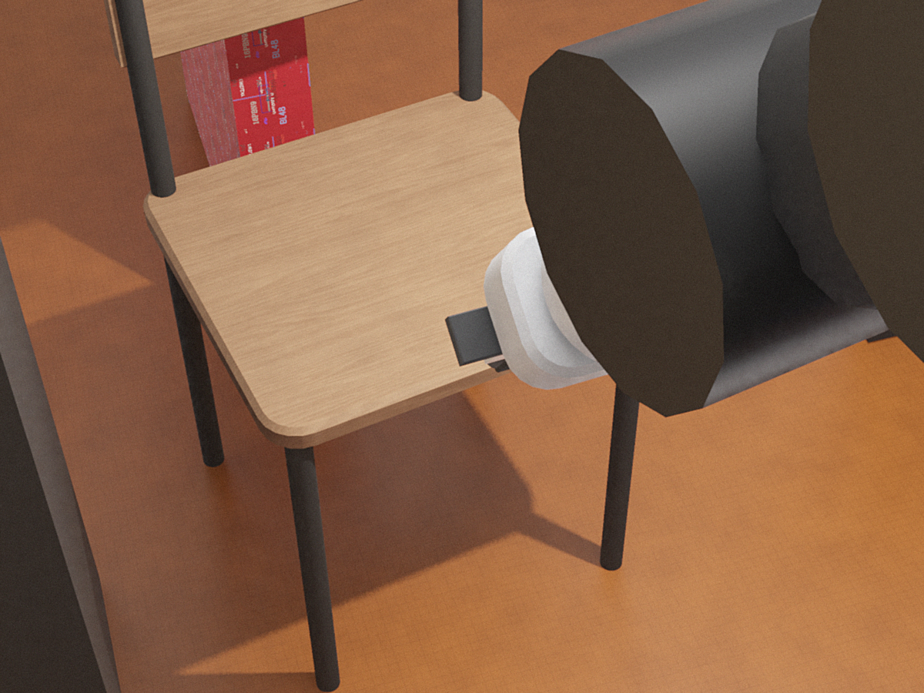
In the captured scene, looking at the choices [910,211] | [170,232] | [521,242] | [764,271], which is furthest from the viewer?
[170,232]

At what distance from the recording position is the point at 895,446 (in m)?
2.074

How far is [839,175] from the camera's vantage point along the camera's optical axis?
1.000 ft

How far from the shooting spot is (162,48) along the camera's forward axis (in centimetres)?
161.7

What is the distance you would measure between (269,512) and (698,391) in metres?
1.668

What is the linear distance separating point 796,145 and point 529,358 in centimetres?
18.2

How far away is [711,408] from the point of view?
83.58 inches

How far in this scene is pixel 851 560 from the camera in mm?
1945

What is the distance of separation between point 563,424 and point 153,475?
543 mm

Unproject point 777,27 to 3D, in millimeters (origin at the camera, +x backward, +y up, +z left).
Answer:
(-370, 75, -74)

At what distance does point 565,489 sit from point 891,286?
5.699ft

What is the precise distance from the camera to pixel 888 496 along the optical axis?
2015 millimetres

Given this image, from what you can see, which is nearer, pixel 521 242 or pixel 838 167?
pixel 838 167

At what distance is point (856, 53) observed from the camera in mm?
287

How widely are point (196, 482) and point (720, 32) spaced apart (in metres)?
1.737

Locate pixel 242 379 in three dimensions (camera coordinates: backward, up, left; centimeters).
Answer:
(-153.8, -3.3, 21.4)

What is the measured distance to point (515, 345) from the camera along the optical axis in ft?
1.684

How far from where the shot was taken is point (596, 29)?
2745mm

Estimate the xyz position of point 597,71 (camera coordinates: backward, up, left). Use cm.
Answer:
(-36.6, 6.4, -3.1)

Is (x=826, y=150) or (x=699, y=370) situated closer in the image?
(x=826, y=150)

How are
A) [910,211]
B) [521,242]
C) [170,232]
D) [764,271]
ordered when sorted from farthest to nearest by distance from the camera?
1. [170,232]
2. [521,242]
3. [764,271]
4. [910,211]

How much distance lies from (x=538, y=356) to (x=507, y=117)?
4.416ft
